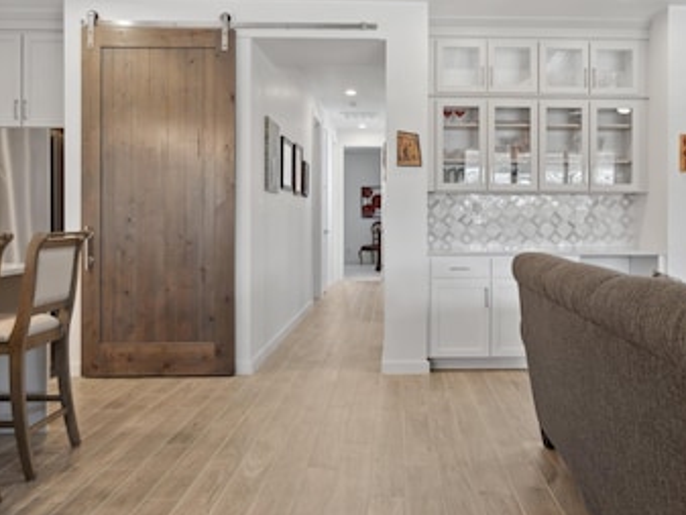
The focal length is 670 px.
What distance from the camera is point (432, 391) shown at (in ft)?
13.9

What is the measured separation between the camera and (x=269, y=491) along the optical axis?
8.96ft

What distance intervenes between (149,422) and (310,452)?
1.04 m

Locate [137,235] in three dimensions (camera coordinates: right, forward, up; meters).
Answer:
(-1.38, 4.78, 0.16)

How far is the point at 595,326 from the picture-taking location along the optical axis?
6.08 ft

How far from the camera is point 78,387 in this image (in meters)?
4.56

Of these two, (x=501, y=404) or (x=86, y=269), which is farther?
(x=86, y=269)

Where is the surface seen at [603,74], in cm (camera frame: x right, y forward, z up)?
(199, 490, 140)

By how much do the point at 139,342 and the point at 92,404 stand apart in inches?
28.3

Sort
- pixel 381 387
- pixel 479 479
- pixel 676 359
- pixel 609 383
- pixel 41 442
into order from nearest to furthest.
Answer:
pixel 676 359 → pixel 609 383 → pixel 479 479 → pixel 41 442 → pixel 381 387

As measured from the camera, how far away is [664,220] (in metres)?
4.55

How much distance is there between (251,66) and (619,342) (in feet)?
12.3

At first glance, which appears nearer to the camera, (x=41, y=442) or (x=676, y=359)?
(x=676, y=359)

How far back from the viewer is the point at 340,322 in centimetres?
701

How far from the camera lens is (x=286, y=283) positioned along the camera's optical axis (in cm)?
625

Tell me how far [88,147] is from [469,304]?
9.22ft

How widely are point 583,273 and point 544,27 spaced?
348 cm

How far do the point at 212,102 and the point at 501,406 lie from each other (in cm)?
276

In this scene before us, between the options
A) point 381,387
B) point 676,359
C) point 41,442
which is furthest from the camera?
point 381,387

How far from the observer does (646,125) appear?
4.84m

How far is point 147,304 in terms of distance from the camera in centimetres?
479

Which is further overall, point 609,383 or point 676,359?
point 609,383

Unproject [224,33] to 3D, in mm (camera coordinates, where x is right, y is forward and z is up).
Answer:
(-785, 4597, 1515)
